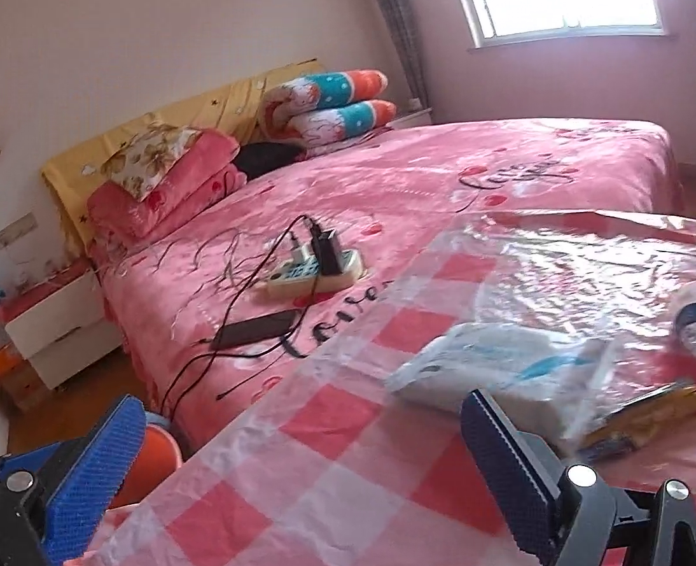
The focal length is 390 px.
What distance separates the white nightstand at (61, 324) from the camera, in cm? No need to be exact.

About 137 cm from the camera.

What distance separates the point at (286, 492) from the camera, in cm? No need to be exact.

About 22 cm from the camera.

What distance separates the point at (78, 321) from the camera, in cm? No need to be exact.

About 143 cm from the camera.

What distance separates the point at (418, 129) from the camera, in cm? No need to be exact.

About 196 cm from the camera.

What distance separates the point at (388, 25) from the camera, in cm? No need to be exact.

About 257 cm from the camera.

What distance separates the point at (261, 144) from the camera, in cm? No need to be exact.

About 195 cm from the camera.

